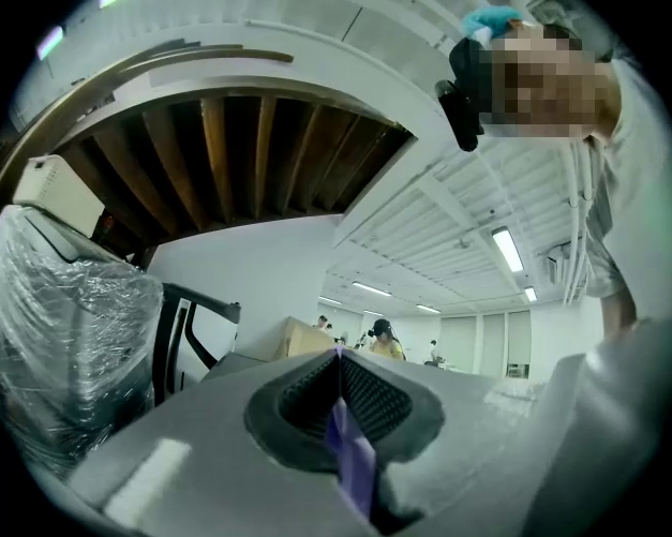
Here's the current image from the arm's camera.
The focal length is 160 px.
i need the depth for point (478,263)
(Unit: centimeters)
Approximately 224.6 cm.

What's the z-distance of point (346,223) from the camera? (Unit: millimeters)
Approximately 1888 mm.

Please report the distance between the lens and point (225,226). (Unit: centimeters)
Approximately 131.5 cm.

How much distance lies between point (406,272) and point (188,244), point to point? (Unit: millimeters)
Approximately 3301 mm.

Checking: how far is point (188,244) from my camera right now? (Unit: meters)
Approximately 1.140 m.

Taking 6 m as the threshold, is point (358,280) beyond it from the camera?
Nope.

